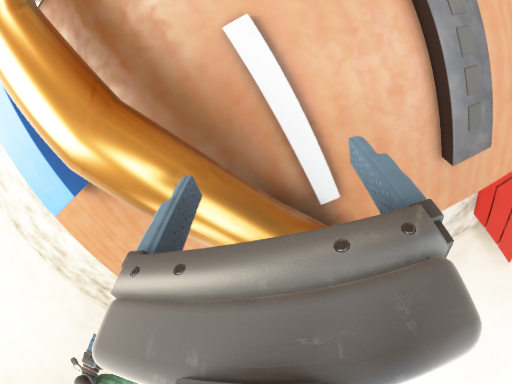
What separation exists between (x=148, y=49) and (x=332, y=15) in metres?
0.278

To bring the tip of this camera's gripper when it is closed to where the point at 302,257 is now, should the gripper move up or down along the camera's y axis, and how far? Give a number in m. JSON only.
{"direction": "down", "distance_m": 0.034}

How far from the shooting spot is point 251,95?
315 millimetres

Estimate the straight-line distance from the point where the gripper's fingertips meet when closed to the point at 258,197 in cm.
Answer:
15.1

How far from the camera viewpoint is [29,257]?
2.228m

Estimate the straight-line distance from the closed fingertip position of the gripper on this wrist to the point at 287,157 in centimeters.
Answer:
23.0

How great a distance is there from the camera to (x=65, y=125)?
0.169m

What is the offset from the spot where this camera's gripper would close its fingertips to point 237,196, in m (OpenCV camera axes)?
(-0.033, 0.022, 0.124)

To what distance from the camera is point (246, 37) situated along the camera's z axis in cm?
24.9

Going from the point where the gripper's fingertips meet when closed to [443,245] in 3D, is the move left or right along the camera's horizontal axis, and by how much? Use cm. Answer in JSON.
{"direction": "right", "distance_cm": 4.0}

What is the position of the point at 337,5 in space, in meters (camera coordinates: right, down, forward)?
(0.115, -0.264, 0.224)

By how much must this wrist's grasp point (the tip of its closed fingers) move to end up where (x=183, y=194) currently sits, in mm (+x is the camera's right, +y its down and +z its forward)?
(-57, 18, -12)

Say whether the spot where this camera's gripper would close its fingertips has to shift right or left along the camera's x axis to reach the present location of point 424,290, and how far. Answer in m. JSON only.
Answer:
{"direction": "right", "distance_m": 0.028}

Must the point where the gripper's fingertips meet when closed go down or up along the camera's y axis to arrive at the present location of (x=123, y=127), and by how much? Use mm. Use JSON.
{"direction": "up", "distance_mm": 53}

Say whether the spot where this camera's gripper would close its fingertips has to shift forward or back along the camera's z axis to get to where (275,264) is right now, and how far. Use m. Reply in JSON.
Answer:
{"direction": "back", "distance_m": 0.093}

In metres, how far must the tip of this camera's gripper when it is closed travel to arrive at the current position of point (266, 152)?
0.224

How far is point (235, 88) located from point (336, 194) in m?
0.252

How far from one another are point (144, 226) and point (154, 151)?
1.103ft

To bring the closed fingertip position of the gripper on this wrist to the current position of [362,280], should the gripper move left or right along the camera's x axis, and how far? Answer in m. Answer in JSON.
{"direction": "right", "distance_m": 0.016}

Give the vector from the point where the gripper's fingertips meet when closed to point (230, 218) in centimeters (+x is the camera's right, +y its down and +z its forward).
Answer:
(-4.1, 4.8, 11.7)
